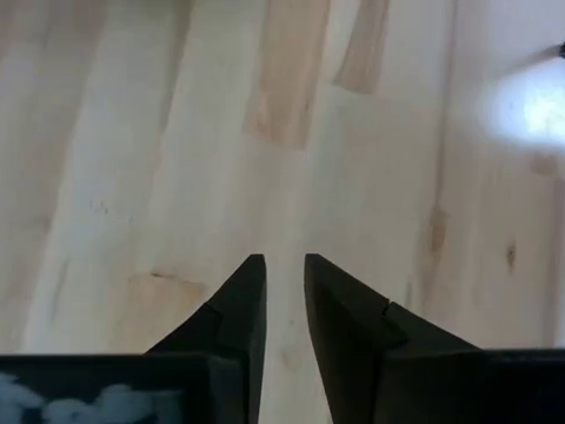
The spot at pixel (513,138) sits 31 cm from the camera.
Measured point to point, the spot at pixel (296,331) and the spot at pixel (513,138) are 23 cm apart.
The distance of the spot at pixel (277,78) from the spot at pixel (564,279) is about 27 cm.
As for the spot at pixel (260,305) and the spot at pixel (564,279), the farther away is the spot at pixel (564,279).
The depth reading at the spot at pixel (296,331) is 23 cm.
